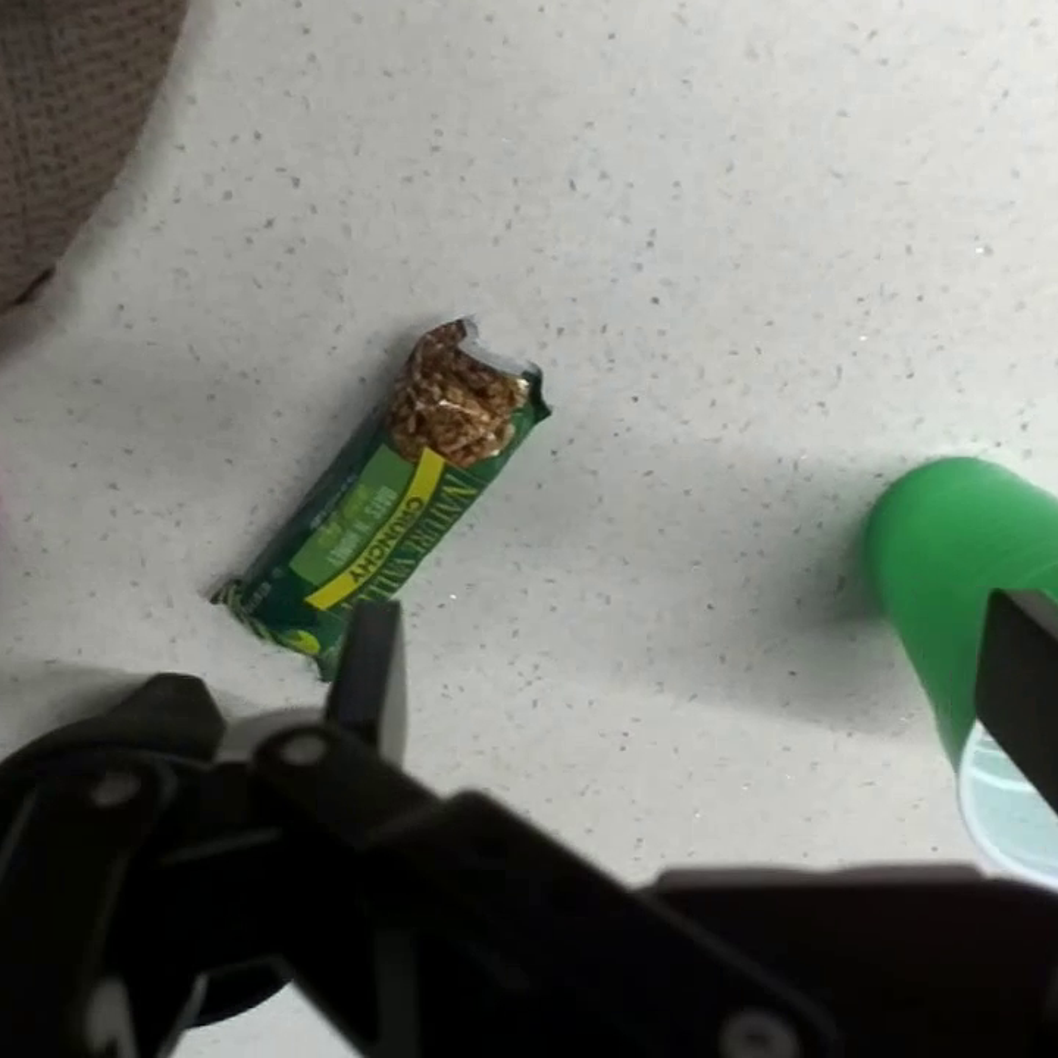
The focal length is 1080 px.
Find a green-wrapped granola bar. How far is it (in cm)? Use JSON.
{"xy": [394, 500], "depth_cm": 32.8}
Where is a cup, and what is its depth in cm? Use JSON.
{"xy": [1010, 544], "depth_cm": 30.3}
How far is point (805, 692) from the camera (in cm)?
40.0
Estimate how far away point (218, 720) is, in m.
0.367
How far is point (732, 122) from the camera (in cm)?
30.8
